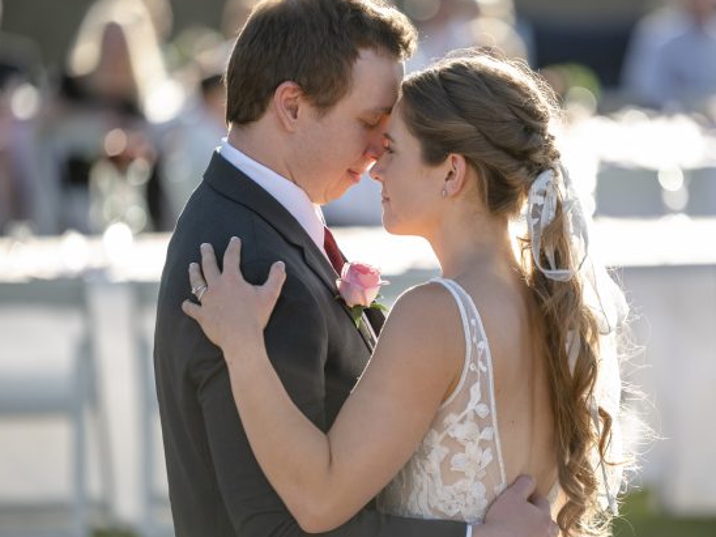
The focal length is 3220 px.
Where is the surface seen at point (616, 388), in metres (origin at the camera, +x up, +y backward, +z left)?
(-0.21, -5.65, -0.45)

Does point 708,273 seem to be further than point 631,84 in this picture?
No

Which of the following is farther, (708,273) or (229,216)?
(708,273)

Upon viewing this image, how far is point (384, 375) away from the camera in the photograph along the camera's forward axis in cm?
482

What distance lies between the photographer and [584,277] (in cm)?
534

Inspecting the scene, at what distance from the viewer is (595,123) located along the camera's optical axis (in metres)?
23.6

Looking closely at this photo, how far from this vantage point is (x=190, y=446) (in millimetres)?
4931

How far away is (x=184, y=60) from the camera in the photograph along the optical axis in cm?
2995

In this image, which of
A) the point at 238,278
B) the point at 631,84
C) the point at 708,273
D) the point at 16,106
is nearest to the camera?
the point at 238,278

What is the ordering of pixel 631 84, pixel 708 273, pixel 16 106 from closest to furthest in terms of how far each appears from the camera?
1. pixel 708 273
2. pixel 16 106
3. pixel 631 84

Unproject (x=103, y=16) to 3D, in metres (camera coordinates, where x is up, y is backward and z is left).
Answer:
(1.85, -23.72, 1.87)

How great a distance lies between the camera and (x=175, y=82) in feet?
83.1

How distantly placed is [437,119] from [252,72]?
30 centimetres

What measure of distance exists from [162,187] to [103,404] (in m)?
9.44

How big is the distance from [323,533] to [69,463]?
7.55m

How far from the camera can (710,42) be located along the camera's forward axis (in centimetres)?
2532

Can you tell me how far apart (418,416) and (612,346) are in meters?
0.75

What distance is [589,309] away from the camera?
5.29 metres

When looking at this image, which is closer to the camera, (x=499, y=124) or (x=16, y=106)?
(x=499, y=124)

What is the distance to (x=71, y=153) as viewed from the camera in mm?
22119

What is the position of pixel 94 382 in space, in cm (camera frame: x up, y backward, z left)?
(-43, -1217, 99)

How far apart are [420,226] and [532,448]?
41 centimetres

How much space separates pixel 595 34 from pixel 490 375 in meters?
34.9
